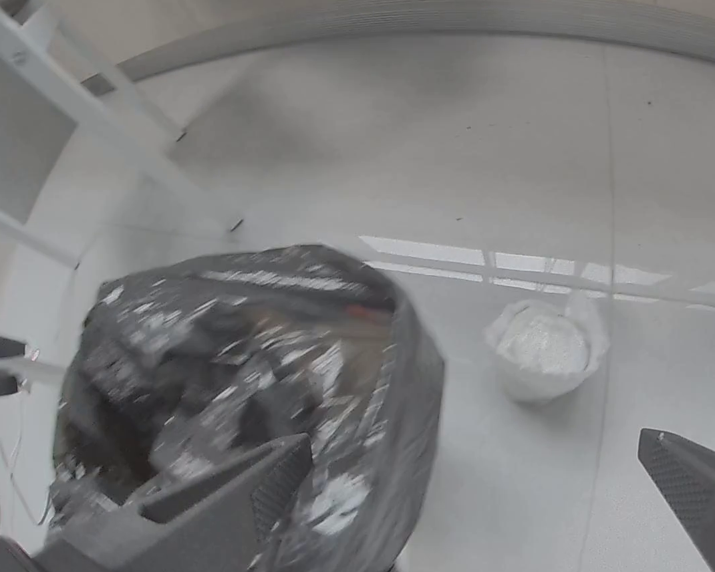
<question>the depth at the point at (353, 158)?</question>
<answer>~49.4 cm.</answer>
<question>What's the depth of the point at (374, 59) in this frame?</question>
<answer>~56.1 cm.</answer>
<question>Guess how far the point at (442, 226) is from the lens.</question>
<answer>~40.6 cm.</answer>
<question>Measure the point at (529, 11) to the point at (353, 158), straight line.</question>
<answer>~38.1 cm.</answer>
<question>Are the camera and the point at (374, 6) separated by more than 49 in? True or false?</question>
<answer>False.</answer>
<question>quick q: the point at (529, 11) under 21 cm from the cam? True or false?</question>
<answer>False.</answer>
